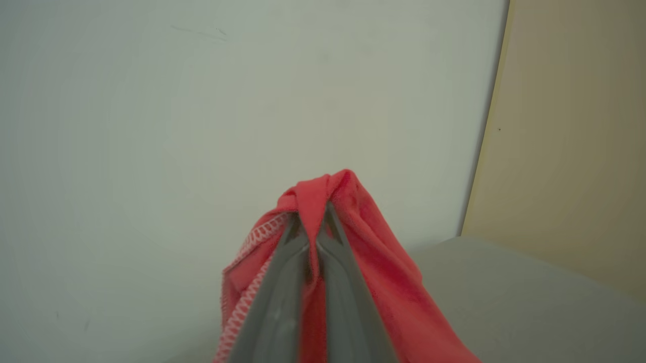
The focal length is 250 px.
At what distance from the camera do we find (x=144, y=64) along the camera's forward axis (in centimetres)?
34.2

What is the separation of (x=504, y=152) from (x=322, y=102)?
58.8 cm

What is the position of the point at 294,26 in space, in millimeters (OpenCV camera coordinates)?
(-52, -295, 420)

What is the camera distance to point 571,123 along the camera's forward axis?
589mm

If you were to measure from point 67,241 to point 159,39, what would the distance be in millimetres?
332

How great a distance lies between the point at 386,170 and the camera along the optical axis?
64.3 centimetres

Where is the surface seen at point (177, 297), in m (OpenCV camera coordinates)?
(-0.286, 0.193, 0.474)

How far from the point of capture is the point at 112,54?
0.321 meters

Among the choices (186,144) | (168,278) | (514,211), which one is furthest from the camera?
(514,211)

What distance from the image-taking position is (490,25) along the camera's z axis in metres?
0.659

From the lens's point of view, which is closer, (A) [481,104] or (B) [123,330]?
(B) [123,330]

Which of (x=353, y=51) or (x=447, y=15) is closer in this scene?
(x=353, y=51)

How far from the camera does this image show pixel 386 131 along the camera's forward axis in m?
0.600

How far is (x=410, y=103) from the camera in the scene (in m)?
0.608

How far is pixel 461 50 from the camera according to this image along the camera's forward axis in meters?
0.632

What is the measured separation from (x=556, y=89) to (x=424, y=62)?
351 millimetres

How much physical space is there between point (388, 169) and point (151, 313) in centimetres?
60.5

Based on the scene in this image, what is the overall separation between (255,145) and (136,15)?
0.240m

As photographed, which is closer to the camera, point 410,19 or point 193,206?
point 193,206

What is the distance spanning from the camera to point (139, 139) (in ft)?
1.212

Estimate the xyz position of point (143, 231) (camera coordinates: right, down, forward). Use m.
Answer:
(-0.305, 0.055, 0.410)

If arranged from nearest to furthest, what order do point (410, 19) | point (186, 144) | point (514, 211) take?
point (186, 144) → point (410, 19) → point (514, 211)

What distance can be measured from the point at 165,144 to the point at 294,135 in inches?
8.75
